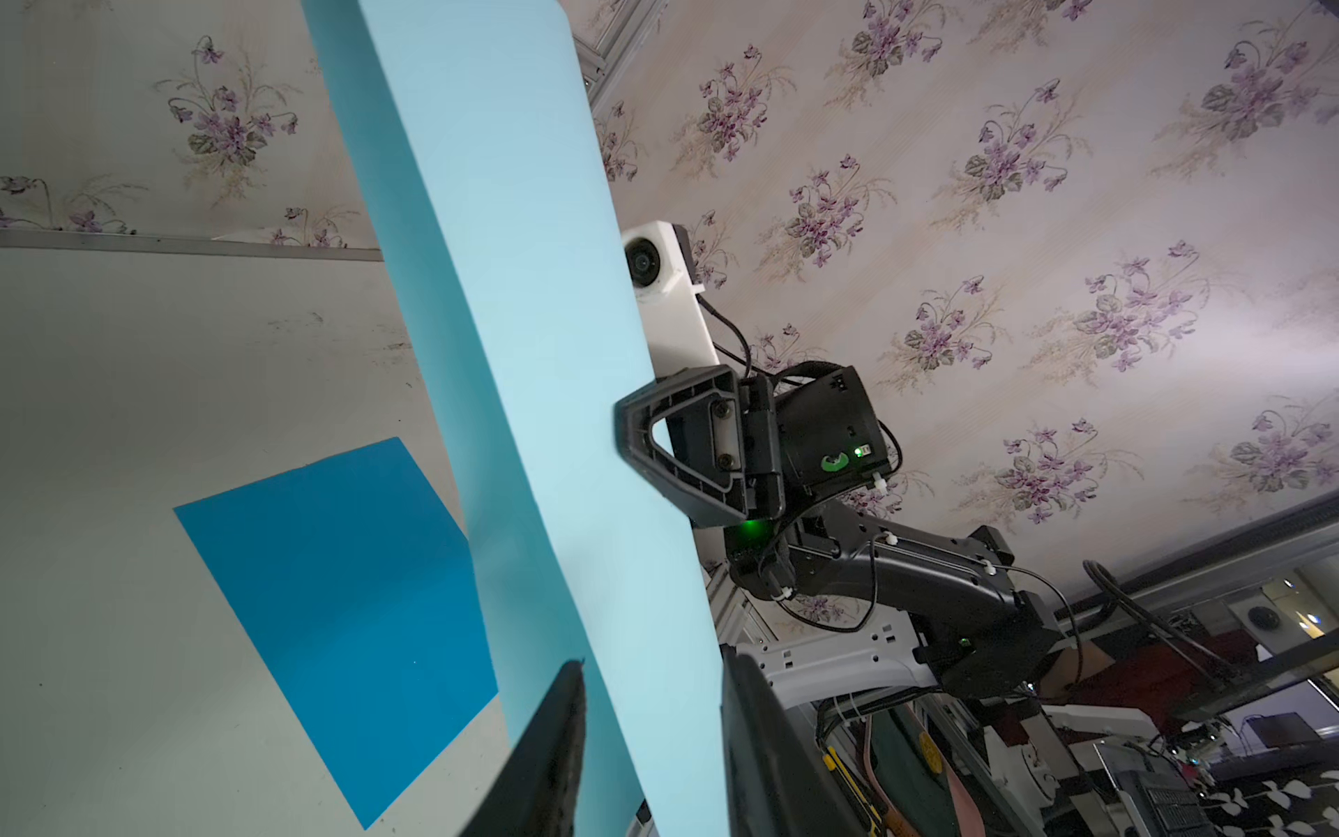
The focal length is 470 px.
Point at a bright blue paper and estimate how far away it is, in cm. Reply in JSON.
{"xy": [332, 547], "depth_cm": 46.7}
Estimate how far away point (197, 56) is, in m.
0.457
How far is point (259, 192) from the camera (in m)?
0.588
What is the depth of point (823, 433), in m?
0.273
